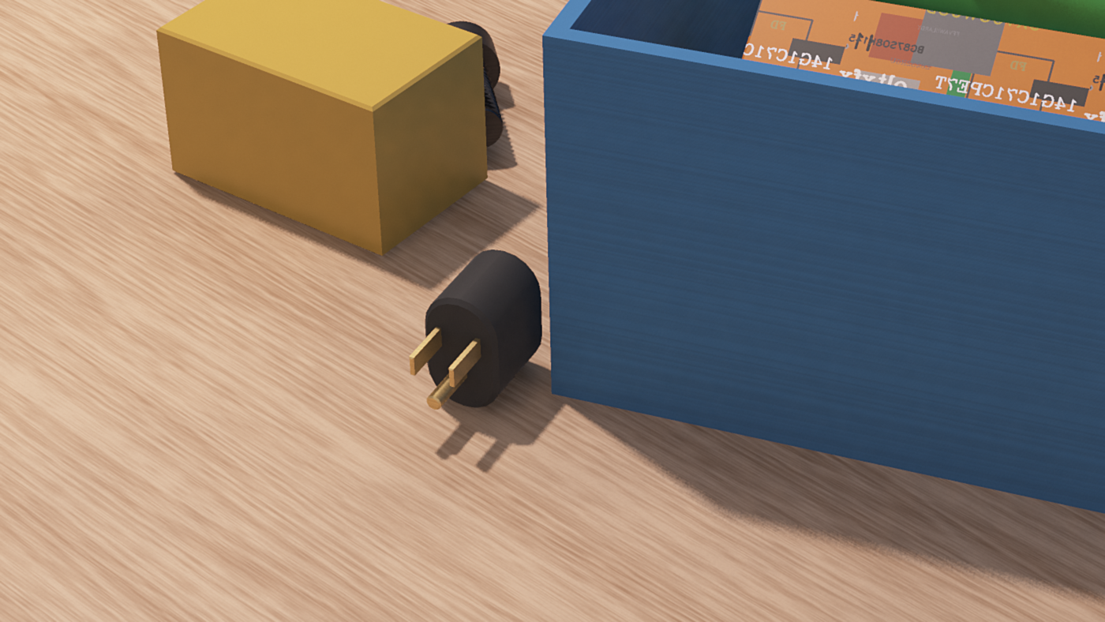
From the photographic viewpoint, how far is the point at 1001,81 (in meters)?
0.807

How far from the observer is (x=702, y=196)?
770 millimetres

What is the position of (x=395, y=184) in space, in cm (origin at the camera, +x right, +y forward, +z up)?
(-4.9, 88.0, 3.9)

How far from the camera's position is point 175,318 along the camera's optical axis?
0.864 metres

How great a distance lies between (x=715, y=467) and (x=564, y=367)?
2.18 inches

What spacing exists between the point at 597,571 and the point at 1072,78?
0.195 meters

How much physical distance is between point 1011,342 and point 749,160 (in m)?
0.085

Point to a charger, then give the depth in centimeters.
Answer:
(481,330), 80.4 centimeters

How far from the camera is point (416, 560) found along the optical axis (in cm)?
76.9

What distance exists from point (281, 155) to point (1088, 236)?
10.93 inches

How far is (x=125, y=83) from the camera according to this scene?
3.213 ft

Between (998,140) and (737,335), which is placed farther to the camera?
(737,335)

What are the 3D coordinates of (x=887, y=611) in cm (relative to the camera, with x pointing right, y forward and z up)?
(8.8, 74.8, -7.9)

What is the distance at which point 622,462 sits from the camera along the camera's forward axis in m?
0.802

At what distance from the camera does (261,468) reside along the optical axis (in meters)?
0.803

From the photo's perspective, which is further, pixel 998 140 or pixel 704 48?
pixel 704 48

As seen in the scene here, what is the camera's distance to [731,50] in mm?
919

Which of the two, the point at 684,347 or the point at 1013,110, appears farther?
the point at 684,347
